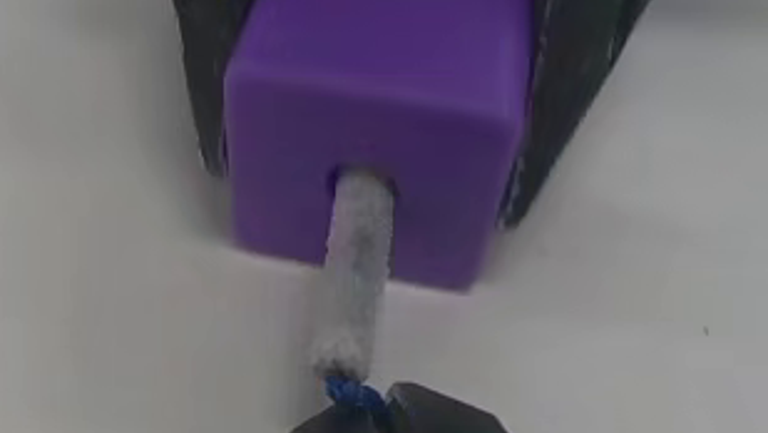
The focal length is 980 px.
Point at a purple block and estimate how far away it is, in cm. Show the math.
Position in the image: (381, 60)
Endpoints: (232, 62), (522, 118)
Apparent span = √((522 - 232)² + (118 - 62)²) = 295 px
True span ≈ 2.8 cm
Depth = focal length × true span / apparent span = 980 × 2.8 / 295 = 9.3 cm
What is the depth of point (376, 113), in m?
0.095
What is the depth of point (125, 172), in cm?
12.1
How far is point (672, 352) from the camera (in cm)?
11.0
